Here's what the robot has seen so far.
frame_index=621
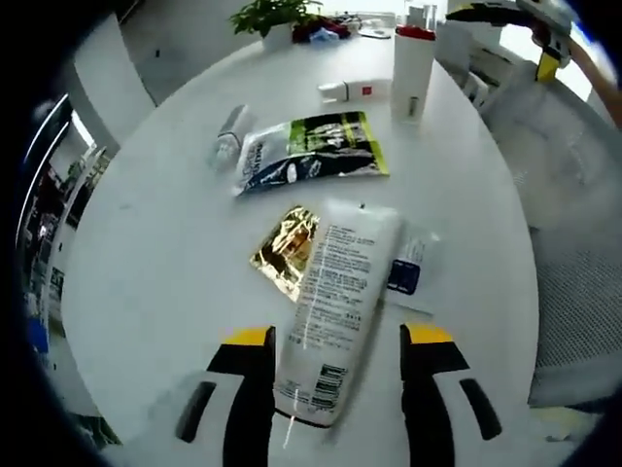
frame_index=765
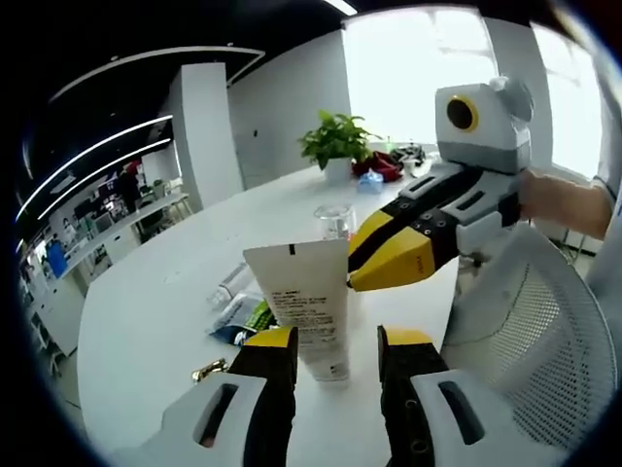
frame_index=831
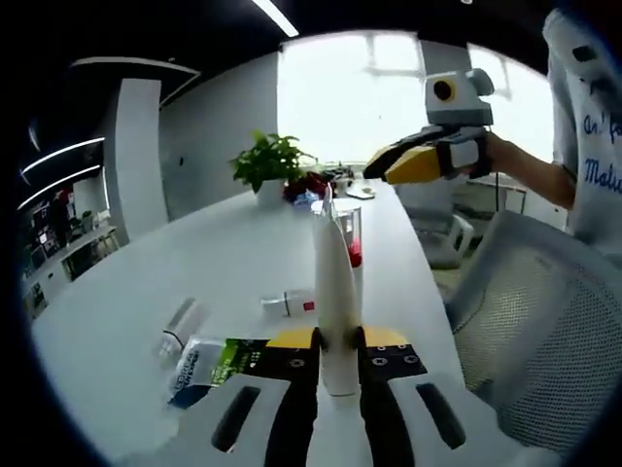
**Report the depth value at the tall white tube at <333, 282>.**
About 10.1 centimeters.

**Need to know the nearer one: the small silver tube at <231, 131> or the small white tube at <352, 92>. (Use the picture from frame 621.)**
The small silver tube.

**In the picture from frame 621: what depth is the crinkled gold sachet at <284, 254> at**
About 15.8 centimeters.

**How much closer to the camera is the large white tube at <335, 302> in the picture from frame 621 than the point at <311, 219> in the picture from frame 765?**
51.3 centimeters.

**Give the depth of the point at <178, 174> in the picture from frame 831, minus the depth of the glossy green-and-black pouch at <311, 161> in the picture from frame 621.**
211.6 centimeters.

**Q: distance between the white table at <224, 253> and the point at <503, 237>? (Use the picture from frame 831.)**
About 57.1 centimeters.

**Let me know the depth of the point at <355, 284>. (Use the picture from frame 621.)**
About 11.9 centimeters.

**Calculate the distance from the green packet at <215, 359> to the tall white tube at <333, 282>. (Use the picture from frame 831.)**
About 20.7 centimeters.

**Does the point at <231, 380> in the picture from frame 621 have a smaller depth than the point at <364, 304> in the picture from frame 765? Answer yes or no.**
Yes.

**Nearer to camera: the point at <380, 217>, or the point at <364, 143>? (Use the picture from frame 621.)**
The point at <380, 217>.

